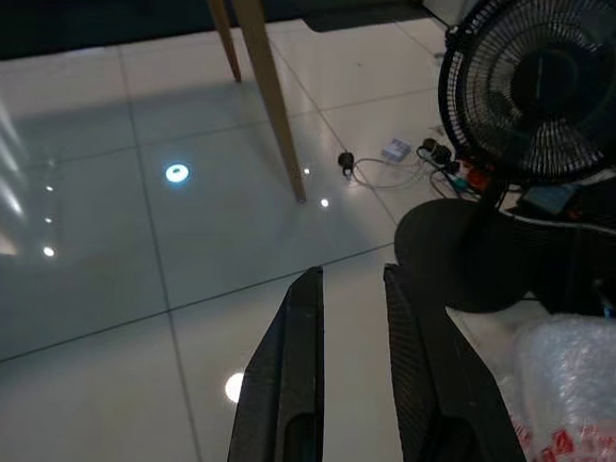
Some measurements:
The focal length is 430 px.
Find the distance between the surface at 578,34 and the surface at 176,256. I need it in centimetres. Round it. I get 84 cm.
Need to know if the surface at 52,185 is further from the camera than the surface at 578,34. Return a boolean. true
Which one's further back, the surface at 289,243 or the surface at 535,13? Looks like the surface at 289,243.
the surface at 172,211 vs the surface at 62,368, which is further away the surface at 172,211
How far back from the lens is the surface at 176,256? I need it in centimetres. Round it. Depth: 98 cm.
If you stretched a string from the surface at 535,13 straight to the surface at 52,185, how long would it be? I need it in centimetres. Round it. About 111 cm.
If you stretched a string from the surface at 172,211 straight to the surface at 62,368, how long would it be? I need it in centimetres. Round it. Just about 41 cm.
